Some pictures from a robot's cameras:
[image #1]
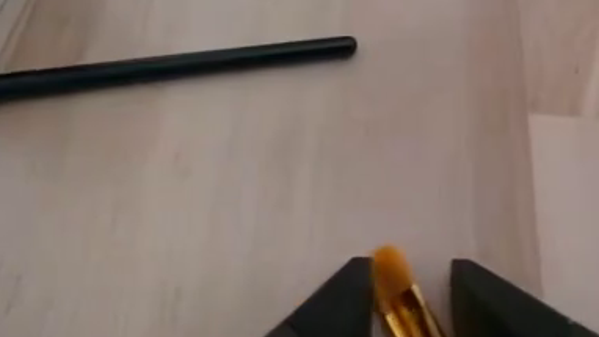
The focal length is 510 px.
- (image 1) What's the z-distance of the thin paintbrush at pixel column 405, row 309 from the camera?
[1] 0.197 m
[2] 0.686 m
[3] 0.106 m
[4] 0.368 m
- 3
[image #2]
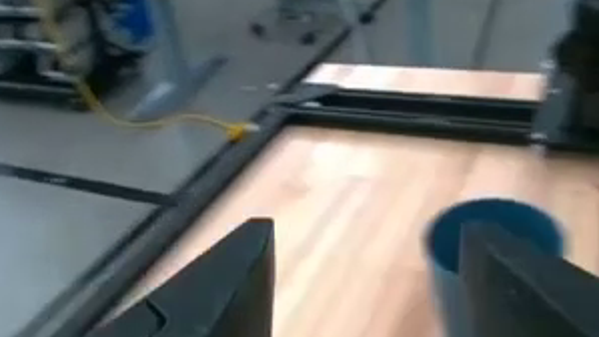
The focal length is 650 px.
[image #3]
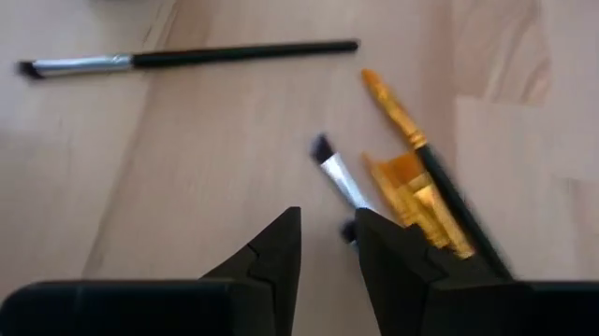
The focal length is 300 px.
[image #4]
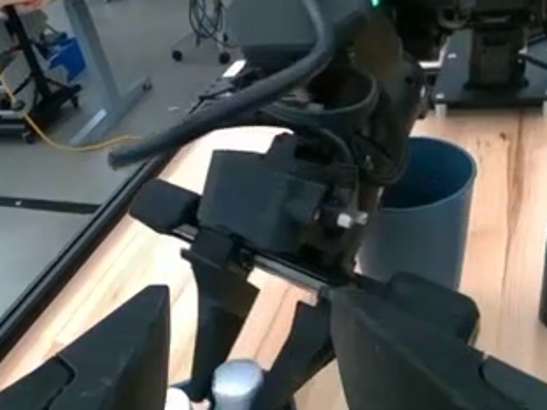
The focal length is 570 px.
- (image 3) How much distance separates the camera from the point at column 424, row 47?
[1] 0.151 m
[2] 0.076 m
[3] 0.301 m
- 1
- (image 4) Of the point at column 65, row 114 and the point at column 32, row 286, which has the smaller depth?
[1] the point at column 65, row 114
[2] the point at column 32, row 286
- 2
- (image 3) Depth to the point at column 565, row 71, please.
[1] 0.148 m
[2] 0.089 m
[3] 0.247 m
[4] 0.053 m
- 1
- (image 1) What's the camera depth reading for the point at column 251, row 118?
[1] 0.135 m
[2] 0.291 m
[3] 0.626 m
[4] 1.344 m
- 1
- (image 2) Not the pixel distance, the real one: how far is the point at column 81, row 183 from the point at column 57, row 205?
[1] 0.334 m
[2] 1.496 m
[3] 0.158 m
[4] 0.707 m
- 3
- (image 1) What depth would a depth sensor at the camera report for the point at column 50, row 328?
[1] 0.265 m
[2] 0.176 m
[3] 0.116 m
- 3
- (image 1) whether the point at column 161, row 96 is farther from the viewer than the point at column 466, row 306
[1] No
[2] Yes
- 2
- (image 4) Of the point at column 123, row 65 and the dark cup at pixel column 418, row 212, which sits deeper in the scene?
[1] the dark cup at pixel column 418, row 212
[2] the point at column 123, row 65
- 2
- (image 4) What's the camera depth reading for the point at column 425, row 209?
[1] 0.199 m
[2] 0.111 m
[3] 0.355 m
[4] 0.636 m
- 3
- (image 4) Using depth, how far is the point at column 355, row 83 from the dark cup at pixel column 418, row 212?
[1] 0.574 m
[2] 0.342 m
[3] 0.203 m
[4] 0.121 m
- 4
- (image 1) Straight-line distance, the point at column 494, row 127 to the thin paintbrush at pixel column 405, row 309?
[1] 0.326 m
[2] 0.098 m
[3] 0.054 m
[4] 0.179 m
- 3
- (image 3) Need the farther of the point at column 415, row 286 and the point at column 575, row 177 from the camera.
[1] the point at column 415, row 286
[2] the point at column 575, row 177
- 2
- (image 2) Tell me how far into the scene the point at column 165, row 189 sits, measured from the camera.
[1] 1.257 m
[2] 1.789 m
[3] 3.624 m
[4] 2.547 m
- 4
